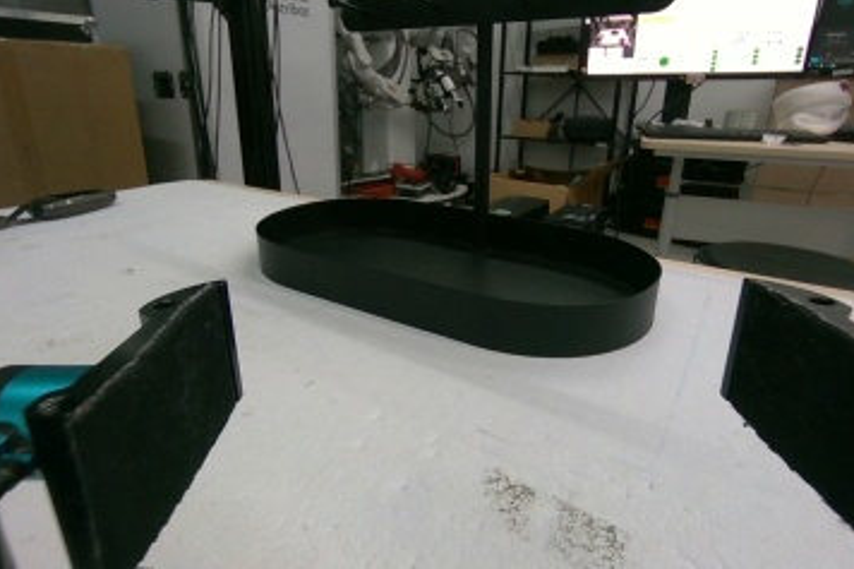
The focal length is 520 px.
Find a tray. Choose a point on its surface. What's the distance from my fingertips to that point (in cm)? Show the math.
Where the fingertips would meet: pixel (465, 310), depth ≈ 11.2 cm
Tray: pixel (524, 286), depth ≈ 36.1 cm
Forward = object depth − fingertip depth = 36.1 − 11.2 = 24.9 cm
Right of the fingertips ≈ 6.0 cm
Down from the fingertips ≈ -0.2 cm
Total distance = √(forward² + right² + down²) = √(24.9² + 6.0² + (-0.2)²) = 25.6 cm
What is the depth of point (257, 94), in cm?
143.8
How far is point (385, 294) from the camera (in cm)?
30.7
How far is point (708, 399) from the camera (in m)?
0.23
